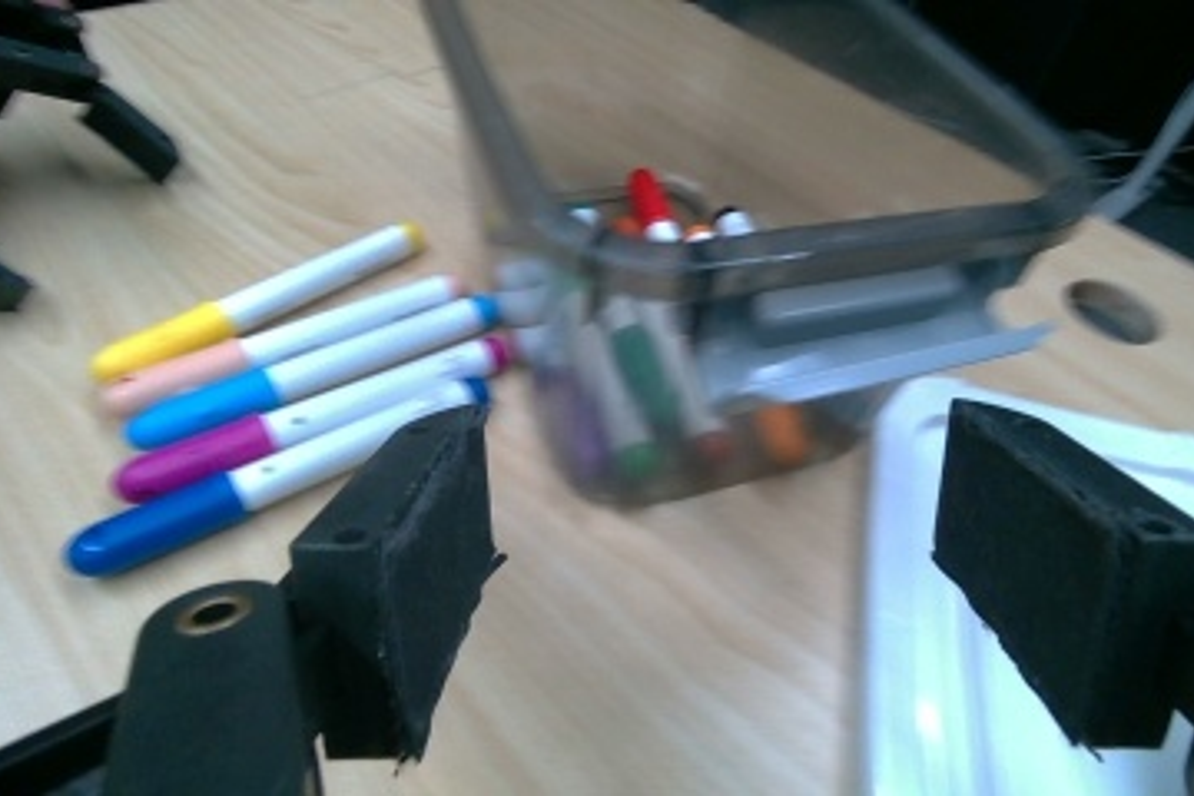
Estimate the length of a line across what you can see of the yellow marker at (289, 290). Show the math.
Actual size: about 13.2 cm
Edges: (94, 372), (421, 235)
Apparent size = sqrt((421 - 94)^2 + (372 - 235)^2) = 355 px
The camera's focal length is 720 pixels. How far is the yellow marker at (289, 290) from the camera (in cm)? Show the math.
Depth = focal length * actual size / apparent size = 720 * 13.2 / 355 = 26.8 cm
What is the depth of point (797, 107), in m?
0.315
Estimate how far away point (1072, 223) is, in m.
0.183
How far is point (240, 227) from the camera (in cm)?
32.7
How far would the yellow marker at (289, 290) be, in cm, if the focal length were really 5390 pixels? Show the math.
Depth = focal length * actual size / apparent size = 5390 * 13.2 / 355 = 200.4 cm
